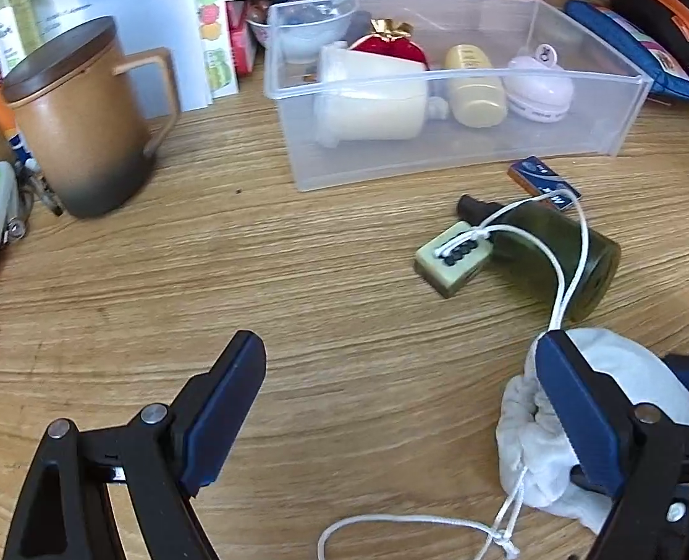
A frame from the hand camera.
Find a blue pencil case and give the pixel.
(637,50)
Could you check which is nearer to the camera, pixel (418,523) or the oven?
not in this picture
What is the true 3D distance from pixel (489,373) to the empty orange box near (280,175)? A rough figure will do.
can't see any empty orange box
